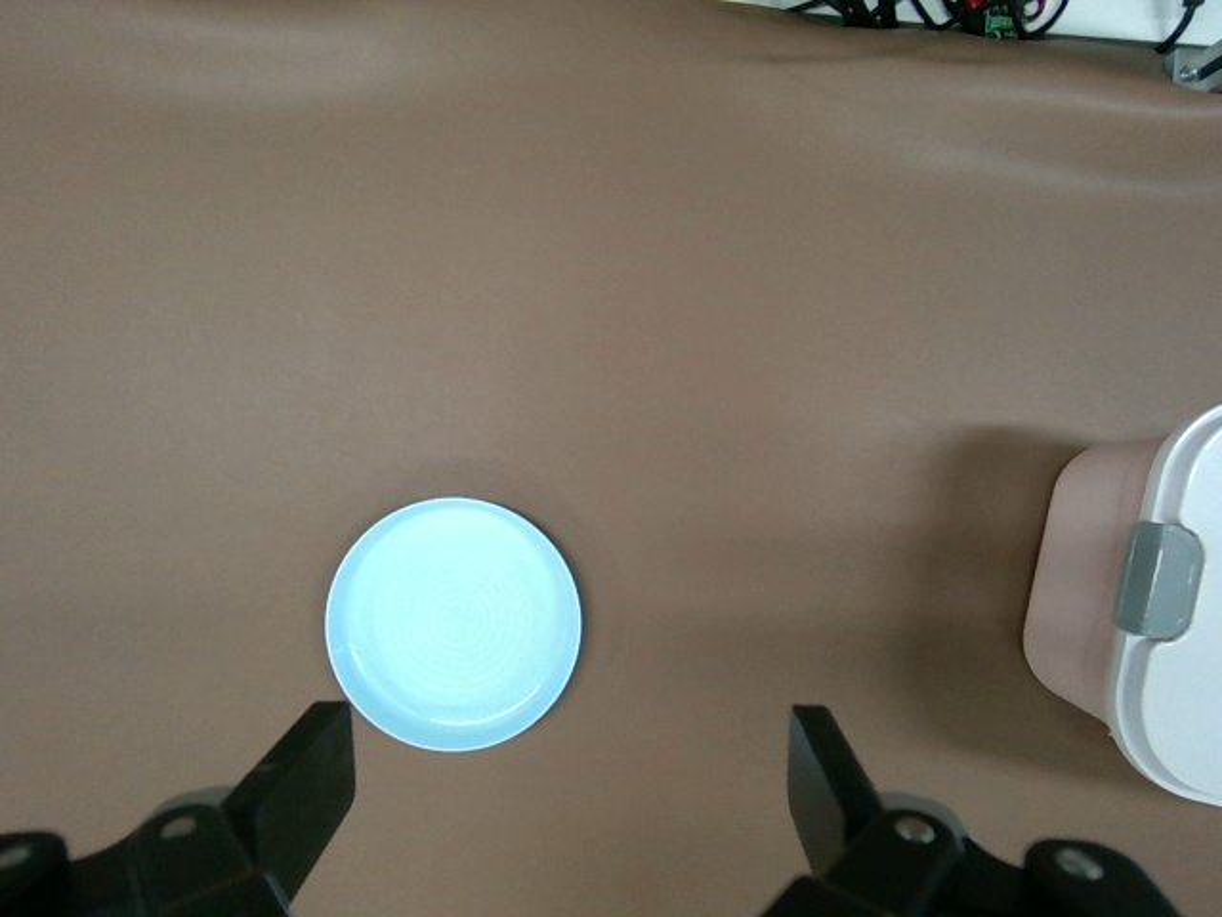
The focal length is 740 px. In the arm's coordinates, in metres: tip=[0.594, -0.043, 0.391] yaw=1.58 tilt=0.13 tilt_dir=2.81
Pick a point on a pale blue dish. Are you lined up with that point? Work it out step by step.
Pale blue dish: at (455, 625)
Going straight down, the gripper lands at: (582, 569)
Error right in the image ≈ -0.095 m
Error up in the image ≈ -0.040 m
Image right, in the arm's axes = (cos(yaw), sin(yaw)) = (cos(1.58), sin(1.58)) = (-0.009, 1.000)
Image up, in the arm's axes = (-sin(yaw), cos(yaw)) = (-1.000, -0.009)
Move = error right × image right + error up × image up = -0.095 × (-0.009, 1.000) + (-0.040) × (-1.000, -0.009) = (0.041, -0.095) m
Target = tip + move = (0.594, -0.043) + (0.041, -0.095) = (0.635, -0.138) m
Length of the move = √(0.041² + (-0.095)²) = 0.103 m
Lined up (within 0.02 m)? 0.103 ≥ 0.02, so no
